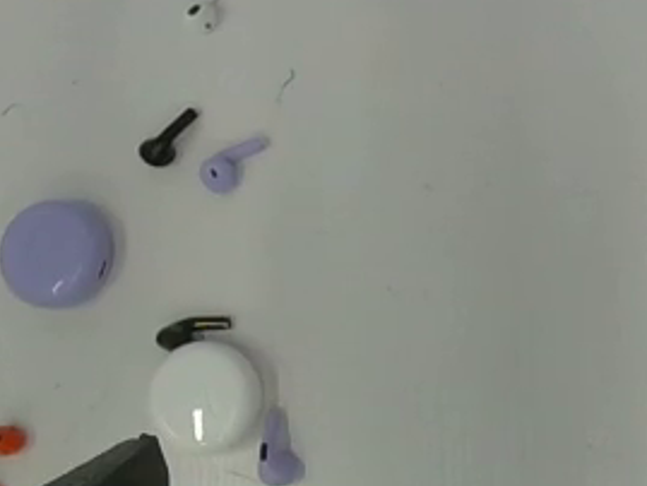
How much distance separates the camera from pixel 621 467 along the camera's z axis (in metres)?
0.37

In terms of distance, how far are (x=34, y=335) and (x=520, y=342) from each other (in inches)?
8.71

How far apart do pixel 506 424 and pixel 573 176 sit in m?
0.11

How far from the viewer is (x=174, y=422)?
15.80 inches

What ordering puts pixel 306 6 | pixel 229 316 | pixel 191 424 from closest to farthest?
1. pixel 191 424
2. pixel 229 316
3. pixel 306 6

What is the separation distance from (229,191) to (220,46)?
0.07 m

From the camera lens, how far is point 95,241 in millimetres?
431

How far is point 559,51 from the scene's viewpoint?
1.370ft

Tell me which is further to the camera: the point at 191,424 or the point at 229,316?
the point at 229,316

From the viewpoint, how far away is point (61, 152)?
46.4 centimetres

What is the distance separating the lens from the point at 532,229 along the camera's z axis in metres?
0.40

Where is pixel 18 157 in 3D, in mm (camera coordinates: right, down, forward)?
(-142, -39, 469)

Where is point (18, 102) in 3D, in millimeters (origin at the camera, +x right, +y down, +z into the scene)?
(-143, -65, 476)

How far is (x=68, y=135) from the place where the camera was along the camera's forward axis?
465mm

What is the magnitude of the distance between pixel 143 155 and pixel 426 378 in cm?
16.6

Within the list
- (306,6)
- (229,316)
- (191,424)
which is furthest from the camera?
(306,6)

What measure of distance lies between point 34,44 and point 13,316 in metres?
0.13

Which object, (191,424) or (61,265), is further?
(61,265)

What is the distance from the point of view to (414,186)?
1.373 feet

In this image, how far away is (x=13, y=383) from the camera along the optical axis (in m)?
0.44

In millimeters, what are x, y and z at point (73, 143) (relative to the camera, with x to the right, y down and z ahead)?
(-115, -45, 464)

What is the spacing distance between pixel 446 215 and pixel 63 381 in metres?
0.19

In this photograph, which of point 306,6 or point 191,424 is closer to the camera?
point 191,424
